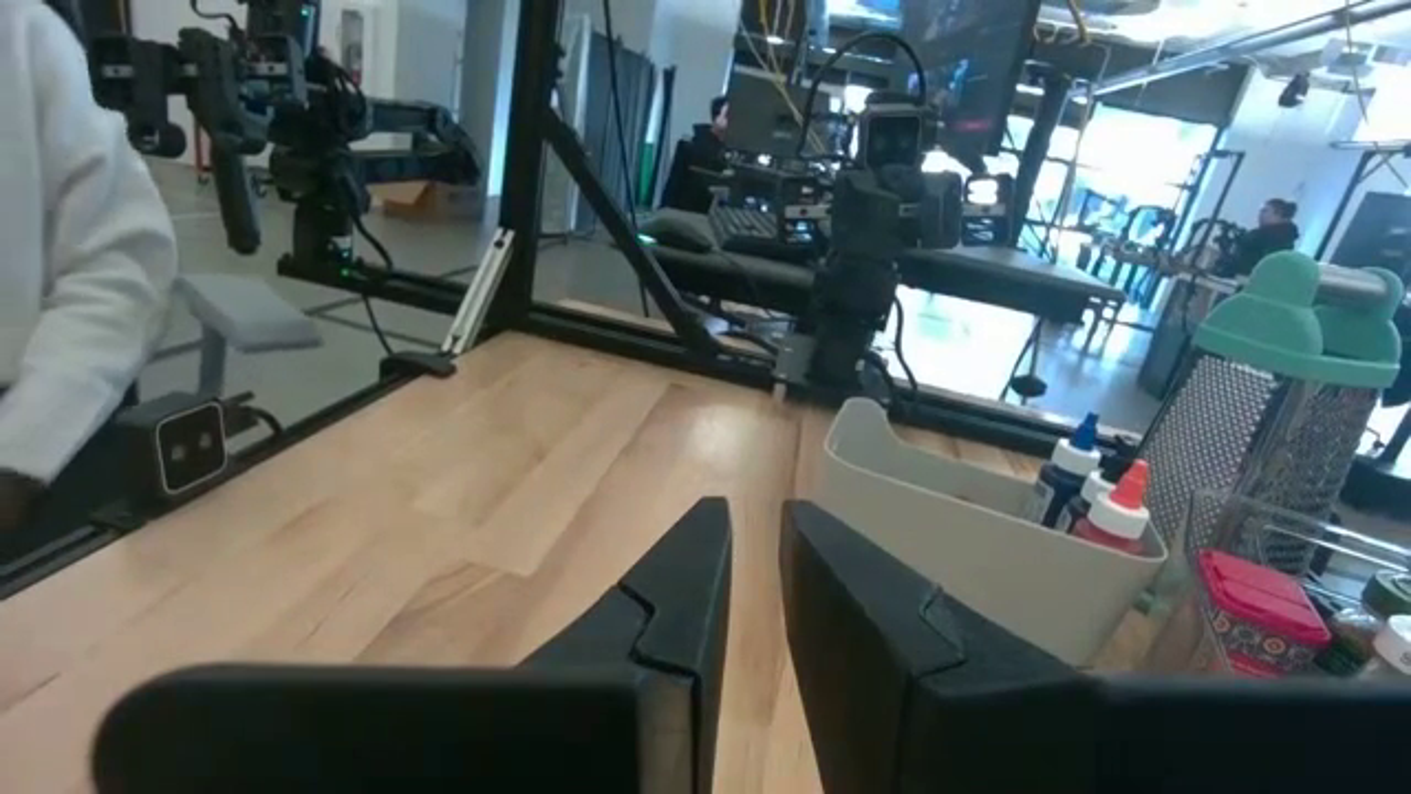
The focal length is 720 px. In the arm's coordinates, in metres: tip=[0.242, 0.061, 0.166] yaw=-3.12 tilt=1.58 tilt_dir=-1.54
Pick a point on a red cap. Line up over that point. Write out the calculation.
Red cap: pixel (1129, 495)
Spot straight below the gripper: below the image
Error right in the image ~ 0.241 m
Error up in the image ~ 0.251 m
Image right, in the arm's axes = (cos(yaw), sin(yaw)) = (cos(-3.12), sin(-3.12)) = (-1.000, -0.022)
Image up, in the arm's axes = (-sin(yaw), cos(yaw)) = (0.022, -1.000)
Move = error right * image right + error up * image up = 0.241 * (-1.000, -0.022) + 0.251 * (0.022, -1.000) = (-0.235, -0.256) m
Target = tip + move = (0.242, 0.061) + (-0.235, -0.256) = (0.007, -0.195) m
Distance to move = sqrt((-0.235)**2 + (-0.256)**2) = 0.348 m
Already lined up (within 0.02 m)? 0.348 >= 0.02, so no
